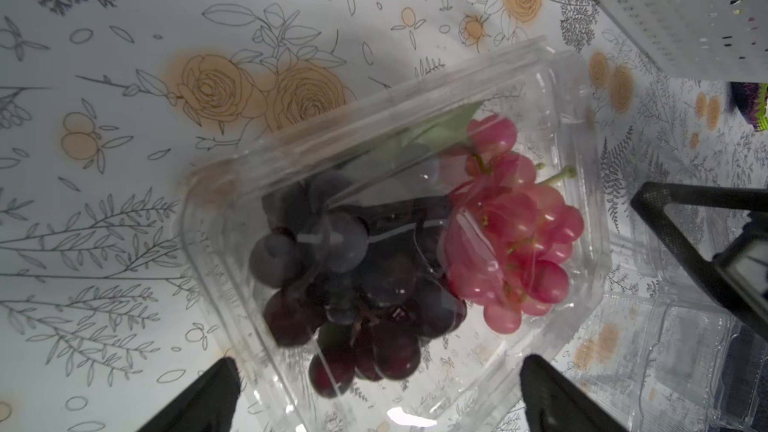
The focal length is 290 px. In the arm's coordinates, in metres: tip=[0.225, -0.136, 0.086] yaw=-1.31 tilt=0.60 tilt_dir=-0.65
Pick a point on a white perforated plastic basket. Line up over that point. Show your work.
White perforated plastic basket: at (695, 2)
Going straight down, the gripper lands at: (314, 290)
Error right in the image ≈ 0.237 m
Error up in the image ≈ 0.159 m
Image right, in the arm's axes = (cos(yaw), sin(yaw)) = (cos(-1.31), sin(-1.31)) = (0.258, -0.966)
Image up, in the arm's axes = (-sin(yaw), cos(yaw)) = (0.966, 0.258)
Move = error right × image right + error up × image up = 0.237 × (0.258, -0.966) + 0.159 × (0.966, 0.258) = (0.215, -0.188) m
Goal = tip + move = (0.225, -0.136) + (0.215, -0.188) = (0.440, -0.324) m
Length of the move = √(0.215² + (-0.188)²) = 0.286 m
Lined up to begin with (within 0.02 m)? 0.286 ≥ 0.02, so no
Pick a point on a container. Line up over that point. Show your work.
Container: at (424, 418)
Going straight down, the gripper lands at: (314, 290)
Error right in the image ≈ 0.075 m
Error up in the image ≈ -0.101 m
Image right, in the arm's axes = (cos(yaw), sin(yaw)) = (cos(-1.31), sin(-1.31)) = (0.258, -0.966)
Image up, in the arm's axes = (-sin(yaw), cos(yaw)) = (0.966, 0.258)
Move = error right × image right + error up × image up = 0.075 × (0.258, -0.966) + (-0.101) × (0.966, 0.258) = (-0.078, -0.099) m
Goal = tip + move = (0.225, -0.136) + (-0.078, -0.099) = (0.147, -0.235) m
Length of the move = √((-0.078)² + (-0.099)²) = 0.126 m
Lined up to begin with (within 0.02 m)? 0.126 ≥ 0.02, so no
